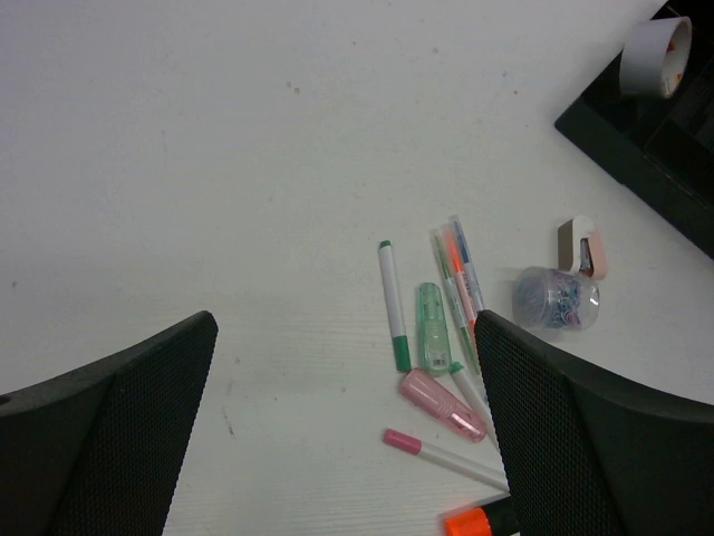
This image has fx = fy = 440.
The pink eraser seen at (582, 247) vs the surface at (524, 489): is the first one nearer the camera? no
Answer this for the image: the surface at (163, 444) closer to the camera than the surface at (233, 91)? yes
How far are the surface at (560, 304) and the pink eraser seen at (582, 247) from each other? about 91 mm
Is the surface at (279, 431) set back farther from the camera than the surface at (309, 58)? no
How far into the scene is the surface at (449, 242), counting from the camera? about 434 mm
